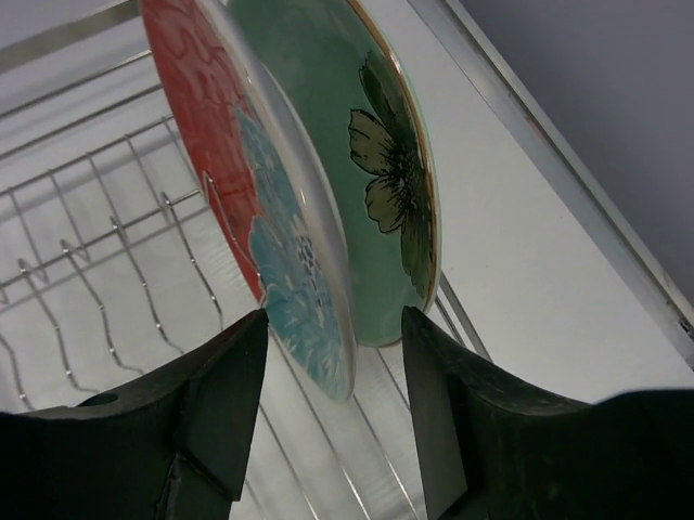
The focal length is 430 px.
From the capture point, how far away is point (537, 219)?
0.346 meters

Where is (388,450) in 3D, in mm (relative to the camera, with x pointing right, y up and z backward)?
(28, -134, -307)

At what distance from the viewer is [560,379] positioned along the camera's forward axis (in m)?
0.325

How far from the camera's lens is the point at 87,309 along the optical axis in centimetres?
31.5

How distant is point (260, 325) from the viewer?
12.4cm

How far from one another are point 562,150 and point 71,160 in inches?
15.77

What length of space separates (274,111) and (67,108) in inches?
12.72

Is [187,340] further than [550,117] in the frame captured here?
No

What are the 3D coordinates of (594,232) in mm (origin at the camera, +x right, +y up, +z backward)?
(204, 26, -353)

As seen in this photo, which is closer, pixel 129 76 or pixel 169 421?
pixel 169 421

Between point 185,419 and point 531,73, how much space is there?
400 millimetres

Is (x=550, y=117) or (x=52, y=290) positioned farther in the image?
(x=550, y=117)

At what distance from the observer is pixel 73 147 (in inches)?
13.17

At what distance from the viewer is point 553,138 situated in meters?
0.362

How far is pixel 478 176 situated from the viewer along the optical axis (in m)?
0.350

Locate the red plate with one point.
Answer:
[233,163]

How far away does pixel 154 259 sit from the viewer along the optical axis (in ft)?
1.058

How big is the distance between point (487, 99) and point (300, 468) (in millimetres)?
330
